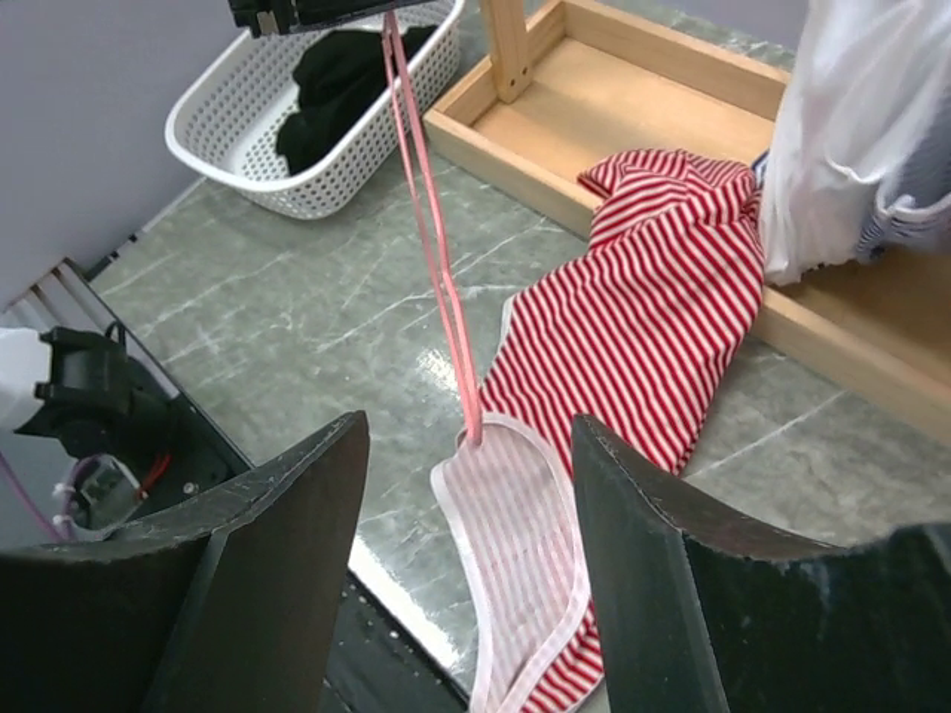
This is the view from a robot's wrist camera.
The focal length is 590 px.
Which way along the image's horizontal axis does the white fabric at (872, 58) need to go to meet the striped fabric at (626, 337)? Reply with left or right. Answer in JSON.

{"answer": "left"}

Using the white fabric at (872, 58) as the baseline, is the striped fabric at (626, 337) closer to the camera or farther from it? Answer in JSON.

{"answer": "farther"}

Image-space vertical direction needed to move the white fabric at (872, 58) onto the striped fabric at (626, 337): up or down? Answer in JSON.

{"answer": "down"}

